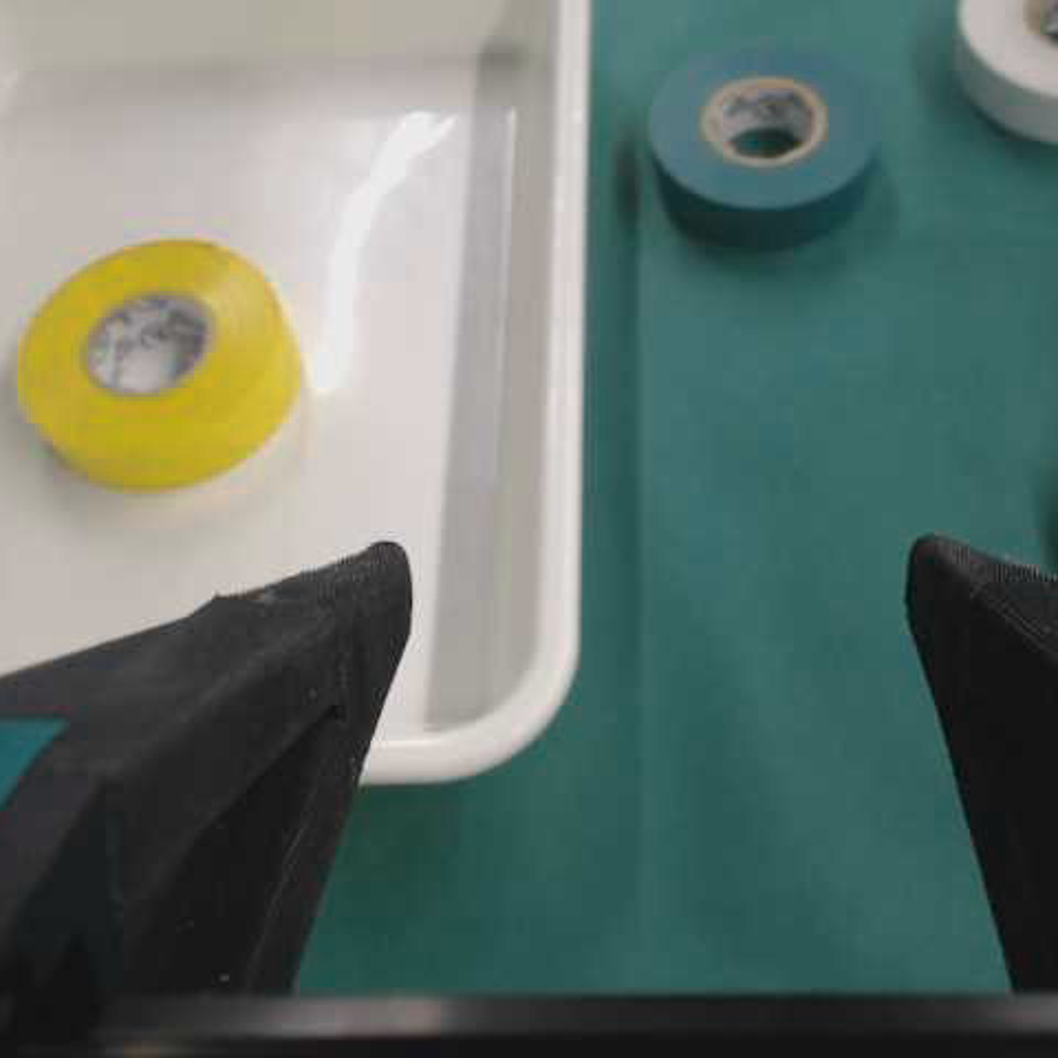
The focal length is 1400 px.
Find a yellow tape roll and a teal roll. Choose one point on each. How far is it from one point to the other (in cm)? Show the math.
Yellow tape roll: pixel (159, 369), depth ≈ 40.6 cm
Teal roll: pixel (763, 131), depth ≈ 44.4 cm
Offset across the image ≈ 19.5 cm
Depth offset = 44.4 − 40.6 = 3.8 cm
Distance = √(offset across the image² + depth offset²) = √(19.5² + 3.8²) = 19.9 cm
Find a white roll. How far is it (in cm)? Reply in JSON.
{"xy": [1052, 89], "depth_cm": 42.9}
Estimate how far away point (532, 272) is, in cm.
40.7
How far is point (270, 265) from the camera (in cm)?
43.1
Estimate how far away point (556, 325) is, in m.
0.362
